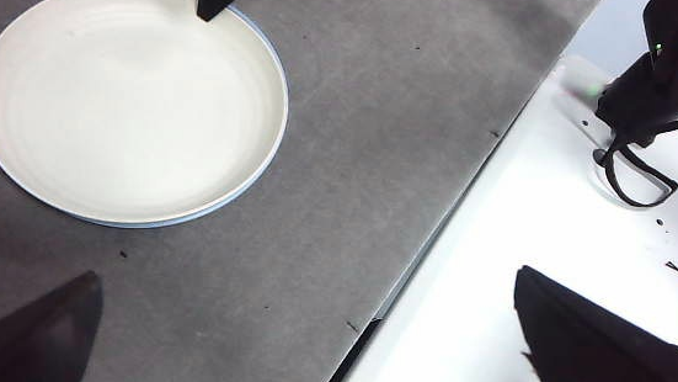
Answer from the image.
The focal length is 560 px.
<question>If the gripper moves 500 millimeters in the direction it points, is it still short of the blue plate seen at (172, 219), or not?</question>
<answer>No</answer>
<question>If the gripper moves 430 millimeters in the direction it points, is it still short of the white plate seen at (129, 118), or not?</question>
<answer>No</answer>
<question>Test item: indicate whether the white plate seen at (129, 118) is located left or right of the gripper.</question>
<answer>Left</answer>
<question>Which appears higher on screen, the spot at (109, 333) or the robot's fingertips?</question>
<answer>The robot's fingertips</answer>
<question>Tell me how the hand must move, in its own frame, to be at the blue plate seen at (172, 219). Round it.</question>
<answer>Left by 9 centimeters; down by 10 centimeters; forward by 22 centimeters</answer>
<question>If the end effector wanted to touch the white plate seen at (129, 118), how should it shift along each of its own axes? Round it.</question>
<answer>Left by 13 centimeters; down by 5 centimeters; forward by 28 centimeters</answer>
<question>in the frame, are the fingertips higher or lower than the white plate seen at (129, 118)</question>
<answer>Lower</answer>
